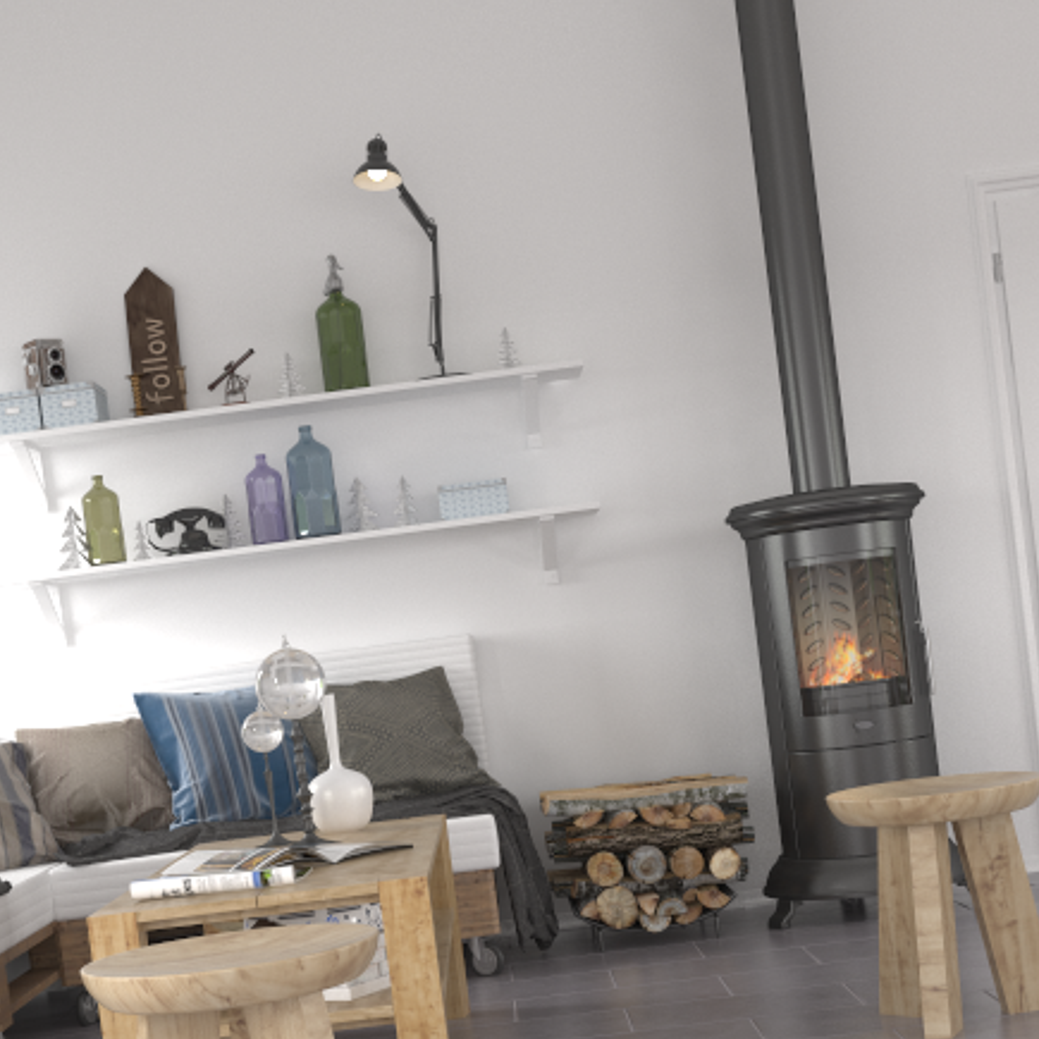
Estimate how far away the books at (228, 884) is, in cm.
394.5
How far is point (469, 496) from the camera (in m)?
6.204
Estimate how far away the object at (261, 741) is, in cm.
480.5
